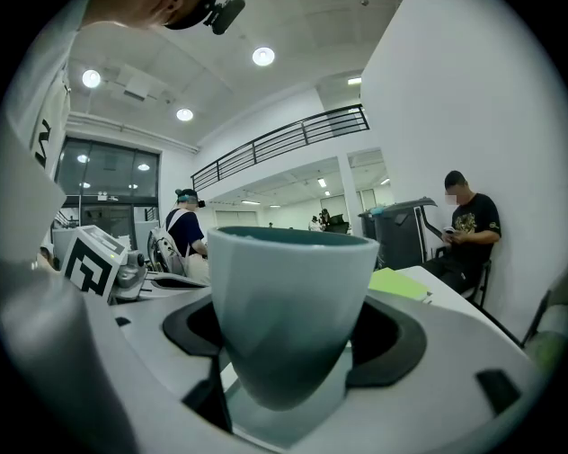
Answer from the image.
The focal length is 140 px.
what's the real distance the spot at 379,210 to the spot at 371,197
Straight line: 6.18 meters.

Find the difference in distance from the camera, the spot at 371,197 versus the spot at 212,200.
1.52 meters more distance.

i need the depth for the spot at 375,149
Around 2.32 meters.

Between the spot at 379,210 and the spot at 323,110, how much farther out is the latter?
The spot at 323,110 is 1.59 meters farther back.

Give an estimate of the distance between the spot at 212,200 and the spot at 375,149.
Best guess: 5.12 meters.

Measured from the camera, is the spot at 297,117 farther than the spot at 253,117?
nope

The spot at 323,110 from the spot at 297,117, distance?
Close to 0.69 meters.

